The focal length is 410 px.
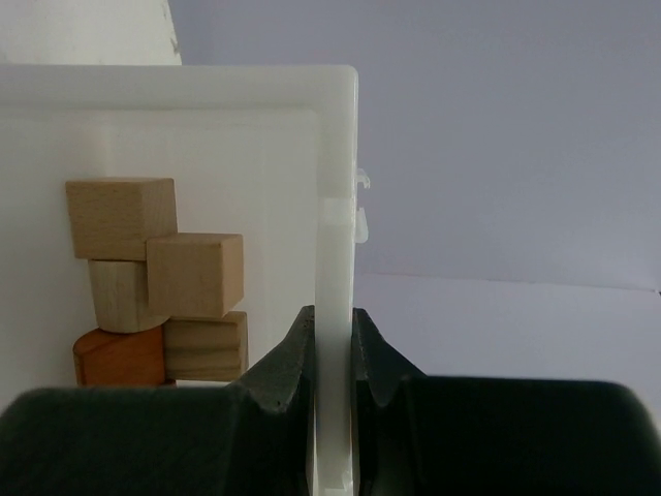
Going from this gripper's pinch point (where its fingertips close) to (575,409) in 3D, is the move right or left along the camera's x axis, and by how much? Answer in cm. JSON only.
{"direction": "right", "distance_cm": 2.1}

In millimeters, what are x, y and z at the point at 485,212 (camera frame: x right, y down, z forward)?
(225, -64, 621)

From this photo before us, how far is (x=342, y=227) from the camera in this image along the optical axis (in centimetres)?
11.2

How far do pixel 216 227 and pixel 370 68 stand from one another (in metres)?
0.326

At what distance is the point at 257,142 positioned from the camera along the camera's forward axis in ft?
0.588

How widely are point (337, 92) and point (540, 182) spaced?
54.8 centimetres

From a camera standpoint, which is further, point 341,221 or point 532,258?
point 532,258

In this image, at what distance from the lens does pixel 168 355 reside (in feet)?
0.579

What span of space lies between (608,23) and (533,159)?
170 mm

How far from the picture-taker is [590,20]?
41.4cm

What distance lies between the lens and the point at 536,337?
0.661m

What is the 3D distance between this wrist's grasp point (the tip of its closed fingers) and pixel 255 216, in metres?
0.062

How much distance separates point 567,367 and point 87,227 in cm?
69.2

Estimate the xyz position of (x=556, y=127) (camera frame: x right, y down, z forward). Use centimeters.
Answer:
(27.2, -15.9, 50.4)

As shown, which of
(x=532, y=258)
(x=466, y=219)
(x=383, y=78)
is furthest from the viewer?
(x=532, y=258)

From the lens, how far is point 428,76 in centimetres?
44.5

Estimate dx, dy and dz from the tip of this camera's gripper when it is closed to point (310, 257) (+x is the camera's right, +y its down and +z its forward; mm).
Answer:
(-12, -16, 37)

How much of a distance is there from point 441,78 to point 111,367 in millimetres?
426

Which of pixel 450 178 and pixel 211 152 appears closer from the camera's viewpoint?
pixel 211 152

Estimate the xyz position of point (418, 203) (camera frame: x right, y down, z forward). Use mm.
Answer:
(120, -77, 613)

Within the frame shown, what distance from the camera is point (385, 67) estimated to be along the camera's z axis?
43.4 cm

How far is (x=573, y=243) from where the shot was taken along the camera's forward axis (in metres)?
0.658

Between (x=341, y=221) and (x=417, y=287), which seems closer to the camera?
(x=341, y=221)

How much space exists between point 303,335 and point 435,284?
63.0 cm

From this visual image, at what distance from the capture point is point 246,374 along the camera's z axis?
0.260ft

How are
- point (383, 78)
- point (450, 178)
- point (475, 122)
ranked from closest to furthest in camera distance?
point (383, 78) → point (475, 122) → point (450, 178)

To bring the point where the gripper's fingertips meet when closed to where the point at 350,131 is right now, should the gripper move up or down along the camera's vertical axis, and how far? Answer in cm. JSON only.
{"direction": "up", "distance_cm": 5.1}
